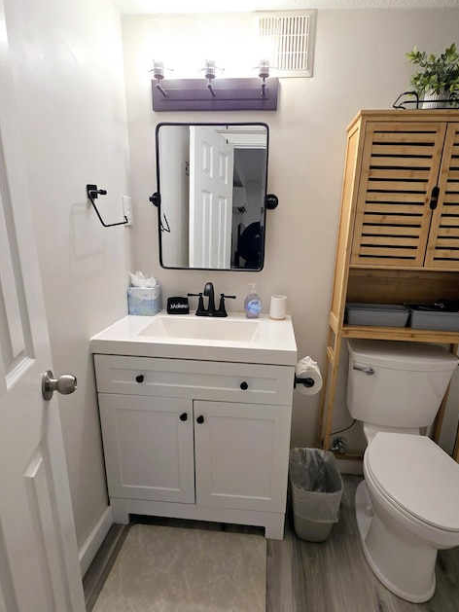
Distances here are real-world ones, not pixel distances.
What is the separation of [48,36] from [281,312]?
1337 mm

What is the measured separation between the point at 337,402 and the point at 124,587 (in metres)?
1.29

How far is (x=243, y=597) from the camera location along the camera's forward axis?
4.10ft

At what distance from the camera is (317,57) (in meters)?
1.54

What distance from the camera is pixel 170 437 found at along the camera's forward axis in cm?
143

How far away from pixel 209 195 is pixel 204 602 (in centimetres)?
172

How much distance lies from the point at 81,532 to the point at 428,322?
5.51ft

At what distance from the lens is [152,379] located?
4.57 feet

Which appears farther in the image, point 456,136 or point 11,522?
point 456,136

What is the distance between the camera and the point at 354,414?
5.26 ft

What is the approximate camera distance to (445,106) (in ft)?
4.35

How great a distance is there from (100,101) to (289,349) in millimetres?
1256

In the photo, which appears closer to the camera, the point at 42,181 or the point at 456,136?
the point at 42,181

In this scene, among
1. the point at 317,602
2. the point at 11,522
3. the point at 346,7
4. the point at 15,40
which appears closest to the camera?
the point at 11,522

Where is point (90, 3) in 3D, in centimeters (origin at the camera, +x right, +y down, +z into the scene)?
(-52, -114, 135)

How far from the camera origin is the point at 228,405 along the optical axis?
1362 mm

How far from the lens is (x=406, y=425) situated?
155 cm

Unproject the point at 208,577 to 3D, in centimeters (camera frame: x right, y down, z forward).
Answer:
(-8, 110, 133)

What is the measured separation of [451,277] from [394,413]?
2.35ft

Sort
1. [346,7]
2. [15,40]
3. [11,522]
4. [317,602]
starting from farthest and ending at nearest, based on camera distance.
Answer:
[346,7], [317,602], [15,40], [11,522]

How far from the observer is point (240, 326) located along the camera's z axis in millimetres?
1698

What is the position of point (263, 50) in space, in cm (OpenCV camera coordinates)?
(15, -111, 152)
